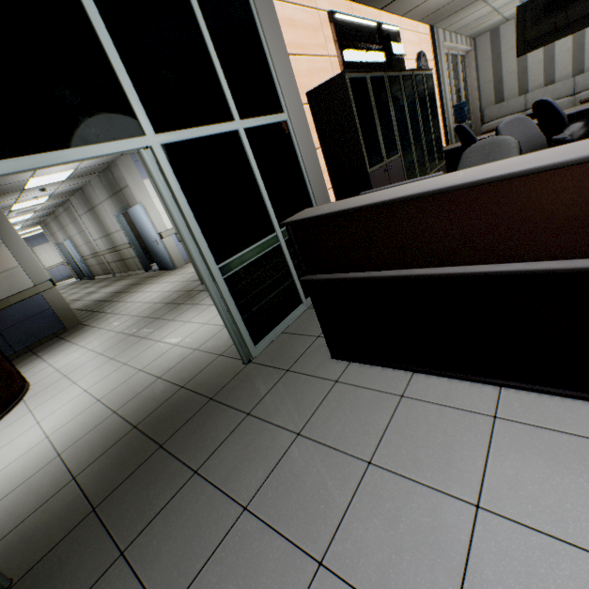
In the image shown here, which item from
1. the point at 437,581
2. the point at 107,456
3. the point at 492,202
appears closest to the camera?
the point at 437,581

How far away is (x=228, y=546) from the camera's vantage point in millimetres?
1460

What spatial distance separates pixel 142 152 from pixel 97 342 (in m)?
4.21

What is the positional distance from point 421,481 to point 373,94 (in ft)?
13.2

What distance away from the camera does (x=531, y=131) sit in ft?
10.7

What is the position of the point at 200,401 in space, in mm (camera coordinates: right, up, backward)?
(-818, -934, -2611)

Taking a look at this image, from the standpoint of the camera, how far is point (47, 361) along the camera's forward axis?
5.19 metres

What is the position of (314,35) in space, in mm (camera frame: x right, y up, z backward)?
(241, 3169, -3695)

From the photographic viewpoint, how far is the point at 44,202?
10365 millimetres

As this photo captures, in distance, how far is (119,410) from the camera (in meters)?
2.94

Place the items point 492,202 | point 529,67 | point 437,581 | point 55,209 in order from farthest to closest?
point 55,209 > point 529,67 > point 492,202 > point 437,581

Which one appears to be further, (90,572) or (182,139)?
(182,139)

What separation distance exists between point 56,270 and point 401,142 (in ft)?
80.6

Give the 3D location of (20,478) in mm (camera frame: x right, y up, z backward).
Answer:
(-2285, -1535, -2499)

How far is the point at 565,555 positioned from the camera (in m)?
1.05

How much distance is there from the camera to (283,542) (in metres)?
1.39

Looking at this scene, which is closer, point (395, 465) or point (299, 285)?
point (395, 465)

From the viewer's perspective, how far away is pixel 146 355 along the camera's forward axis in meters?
3.94

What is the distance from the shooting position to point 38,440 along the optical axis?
9.67ft

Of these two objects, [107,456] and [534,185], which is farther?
[107,456]

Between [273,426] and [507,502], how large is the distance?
132cm

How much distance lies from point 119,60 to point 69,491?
3.06 m

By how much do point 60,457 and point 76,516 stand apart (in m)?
0.86
